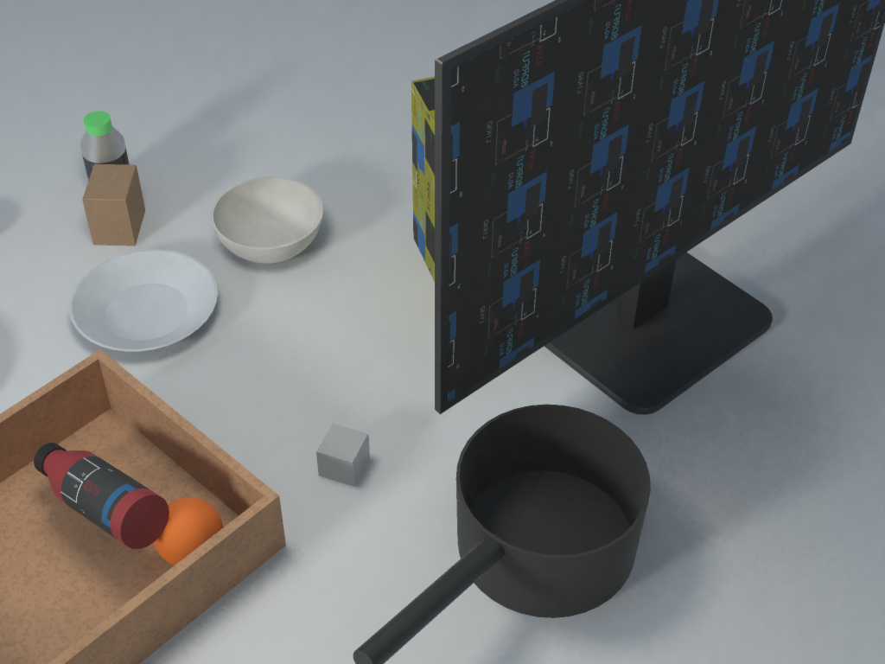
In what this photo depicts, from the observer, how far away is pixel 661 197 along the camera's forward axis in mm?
1270

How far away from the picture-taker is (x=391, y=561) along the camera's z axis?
3.986 ft

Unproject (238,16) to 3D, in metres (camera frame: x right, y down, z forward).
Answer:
(-0.283, -0.437, 1.846)

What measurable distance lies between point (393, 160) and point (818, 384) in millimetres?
578

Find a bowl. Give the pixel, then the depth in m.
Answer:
(267, 219), 1.537 m

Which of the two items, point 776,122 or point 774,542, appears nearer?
point 774,542

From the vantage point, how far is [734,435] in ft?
4.337

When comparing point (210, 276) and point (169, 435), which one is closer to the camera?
point (169, 435)

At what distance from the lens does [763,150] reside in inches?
53.54

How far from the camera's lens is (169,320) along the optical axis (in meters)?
1.425

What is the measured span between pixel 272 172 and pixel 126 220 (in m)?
0.203

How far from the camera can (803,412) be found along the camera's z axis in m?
1.343

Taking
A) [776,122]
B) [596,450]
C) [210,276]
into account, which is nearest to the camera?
[596,450]

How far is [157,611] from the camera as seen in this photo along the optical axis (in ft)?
3.675

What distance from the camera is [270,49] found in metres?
1.790

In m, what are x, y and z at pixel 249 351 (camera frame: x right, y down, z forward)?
(-0.203, 0.020, 1.399)

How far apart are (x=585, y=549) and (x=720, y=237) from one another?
47.5 cm

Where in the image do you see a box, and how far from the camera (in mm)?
[114,205], 1470 mm

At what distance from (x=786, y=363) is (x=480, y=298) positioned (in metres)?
0.409
